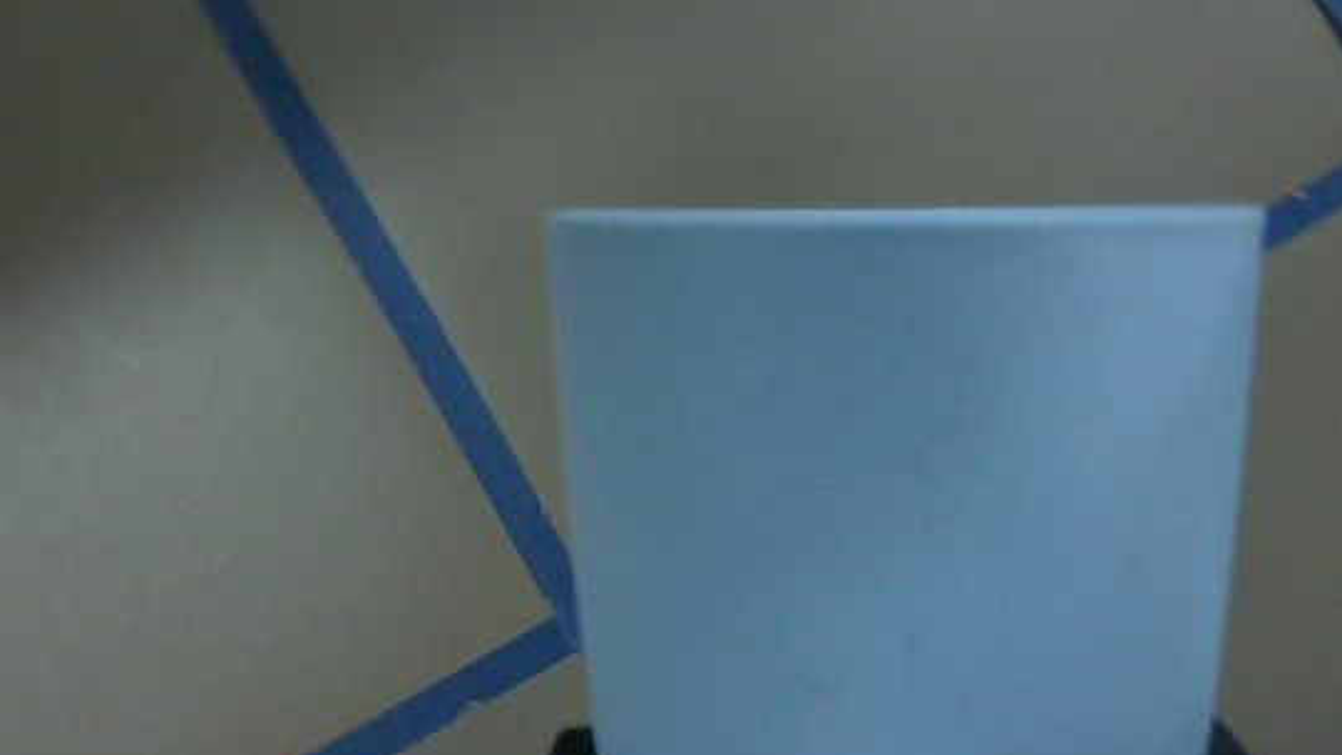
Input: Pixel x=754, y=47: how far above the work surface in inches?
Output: 0.0 inches
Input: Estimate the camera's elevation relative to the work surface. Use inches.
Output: 10.8 inches
